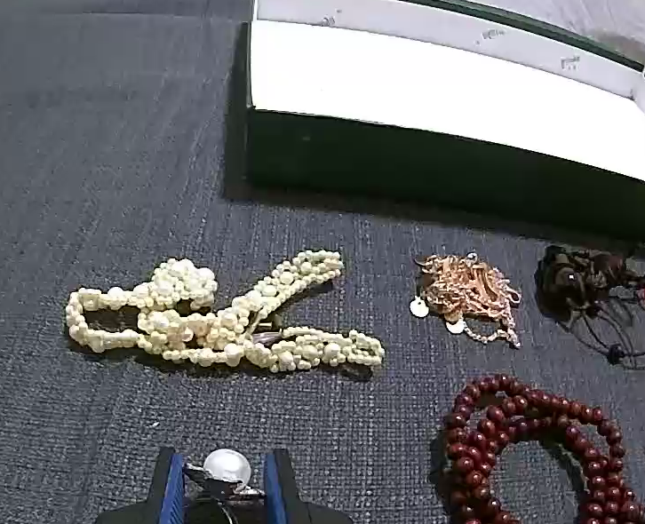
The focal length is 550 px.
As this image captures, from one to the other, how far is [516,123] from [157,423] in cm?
27.2

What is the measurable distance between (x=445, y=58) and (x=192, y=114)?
201mm

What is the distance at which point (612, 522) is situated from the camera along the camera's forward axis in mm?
136

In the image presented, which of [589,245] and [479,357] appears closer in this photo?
[479,357]

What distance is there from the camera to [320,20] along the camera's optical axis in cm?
37.1

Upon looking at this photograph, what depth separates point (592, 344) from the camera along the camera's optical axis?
19.4 cm

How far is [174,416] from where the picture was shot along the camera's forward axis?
143 millimetres

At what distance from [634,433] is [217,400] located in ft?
0.48

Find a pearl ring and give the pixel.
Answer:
[226, 472]

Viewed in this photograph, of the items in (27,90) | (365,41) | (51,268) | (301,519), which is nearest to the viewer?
(301,519)

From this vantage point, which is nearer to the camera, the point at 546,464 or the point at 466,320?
the point at 546,464

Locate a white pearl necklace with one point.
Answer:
[217, 319]

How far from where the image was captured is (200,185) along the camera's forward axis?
0.22m

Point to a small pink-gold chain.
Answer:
[470, 292]

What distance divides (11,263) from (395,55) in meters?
0.28

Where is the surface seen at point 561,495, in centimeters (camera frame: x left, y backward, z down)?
(-7.6, -14.6, 6.8)

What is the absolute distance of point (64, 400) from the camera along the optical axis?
0.455 ft

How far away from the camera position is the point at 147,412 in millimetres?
142

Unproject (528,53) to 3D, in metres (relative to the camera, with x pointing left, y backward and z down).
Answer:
(-0.167, -0.393, -0.166)

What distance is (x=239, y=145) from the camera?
24.4 cm
